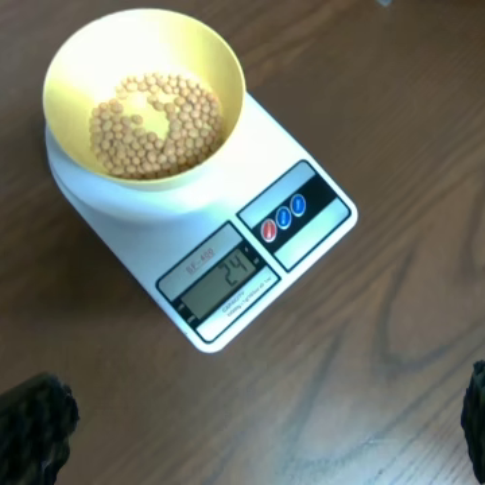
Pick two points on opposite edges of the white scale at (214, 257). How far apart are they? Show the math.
True size ≈ 15.0 cm
Edges: (118, 255), (270, 116)
Size in pixels = √((270 − 118)² + (255 − 116)²) = 206 px
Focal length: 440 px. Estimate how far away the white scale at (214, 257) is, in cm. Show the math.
Depth = focal length × true size / size in pixels = 440 × 15.0 / 206 = 32.0 cm
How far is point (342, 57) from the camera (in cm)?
38.0
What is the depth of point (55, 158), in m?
0.290
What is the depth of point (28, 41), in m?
0.359
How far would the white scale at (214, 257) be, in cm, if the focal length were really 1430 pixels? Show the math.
Depth = focal length × true size / size in pixels = 1430 × 15.0 / 206 = 104.1 cm
